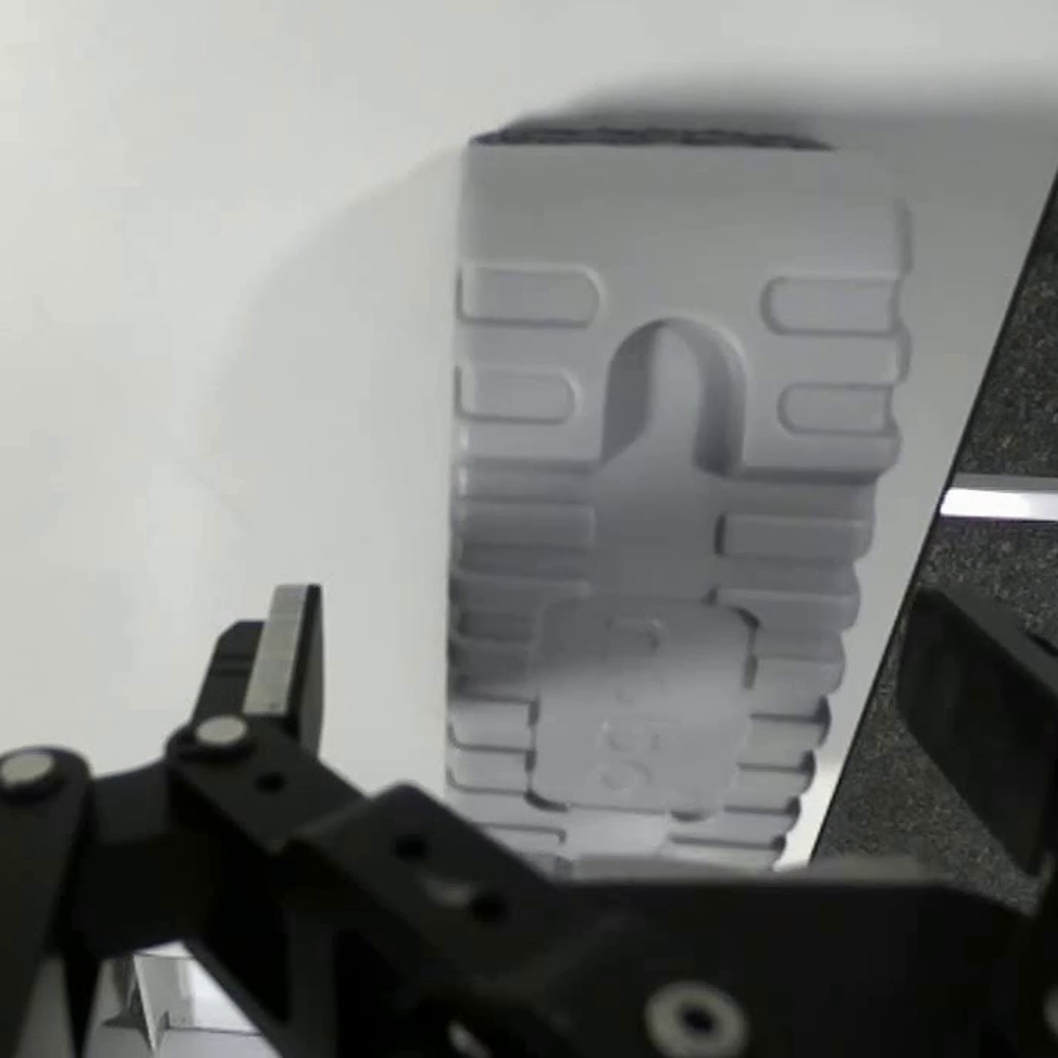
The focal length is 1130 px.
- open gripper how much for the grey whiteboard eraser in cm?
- Roughly 5.2 centimetres.
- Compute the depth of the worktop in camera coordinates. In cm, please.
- Depth: 19.8 centimetres.
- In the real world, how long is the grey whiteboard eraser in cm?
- 10.7 centimetres end to end.
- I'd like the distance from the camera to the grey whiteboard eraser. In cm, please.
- The camera is 14.2 centimetres from the grey whiteboard eraser.
